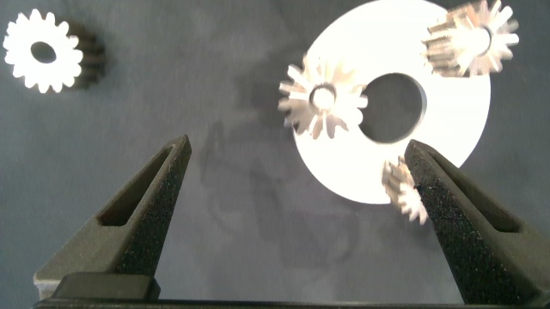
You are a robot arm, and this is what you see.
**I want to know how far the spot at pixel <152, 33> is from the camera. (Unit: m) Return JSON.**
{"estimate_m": 0.178}

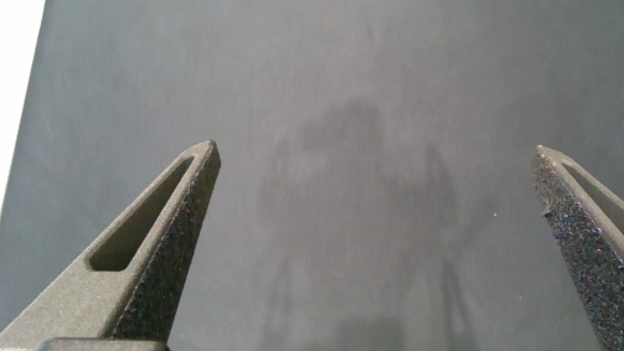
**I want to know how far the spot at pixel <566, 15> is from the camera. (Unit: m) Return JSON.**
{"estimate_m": 0.297}

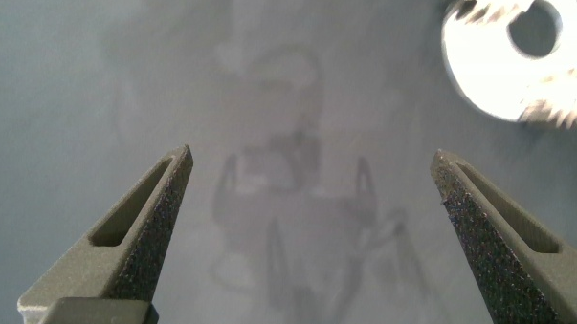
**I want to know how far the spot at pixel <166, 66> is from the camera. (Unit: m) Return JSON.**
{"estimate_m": 0.239}

